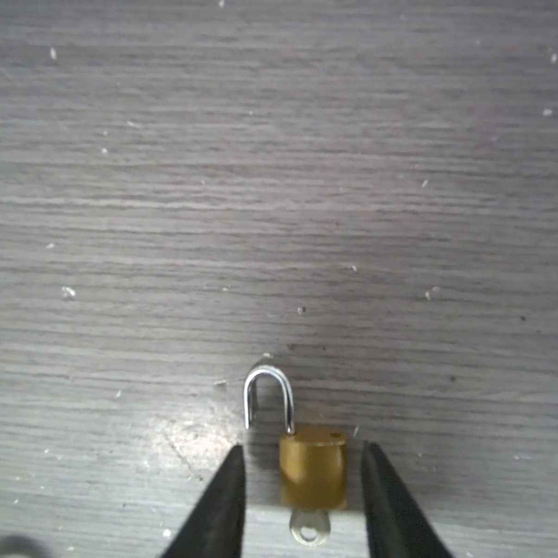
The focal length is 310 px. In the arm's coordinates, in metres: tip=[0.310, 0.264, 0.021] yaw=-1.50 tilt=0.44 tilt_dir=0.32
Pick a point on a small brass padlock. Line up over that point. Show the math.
Small brass padlock: at (313, 466)
Going straight down, the gripper lands at: (302, 460)
Offset right in the picture ≈ 0.003 m
Offset up in the picture ≈ 0.001 m
Picture right, in the arm's axes = (cos(yaw), sin(yaw)) = (cos(-1.50), sin(-1.50)) = (0.071, -0.997)
Picture up, in the arm's axes = (-sin(yaw), cos(yaw)) = (0.997, 0.071)
Move = offset right · picture right + offset up · picture up = 0.003 · (0.071, -0.997) + 0.001 · (0.997, 0.071) = (0.001, -0.003) m
Target = tip + move = (0.310, 0.264) + (0.001, -0.003) = (0.311, 0.261) m
Distance to move = √(0.001² + (-0.003)²) = 0.003 m
Lined up before the move (within 0.02 m)? 0.003 < 0.02, so yes
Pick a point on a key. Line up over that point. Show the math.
Key: at (308, 528)
Going straight down, the gripper lands at: (302, 460)
Offset right in the picture ≈ 0.001 m
Offset up in the picture ≈ -0.025 m
Picture right, in the arm's axes = (cos(yaw), sin(yaw)) = (cos(-1.50), sin(-1.50)) = (0.071, -0.997)
Picture up, in the arm's axes = (-sin(yaw), cos(yaw)) = (0.997, 0.071)
Move = offset right · picture right + offset up · picture up = 0.001 · (0.071, -0.997) + (-0.025) · (0.997, 0.071) = (-0.025, -0.003) m
Target = tip + move = (0.310, 0.264) + (-0.025, -0.003) = (0.285, 0.261) m
Distance to move = √((-0.025)² + (-0.003)²) = 0.025 m
Lined up before the move (within 0.02 m)? 0.025 ≥ 0.02, so no
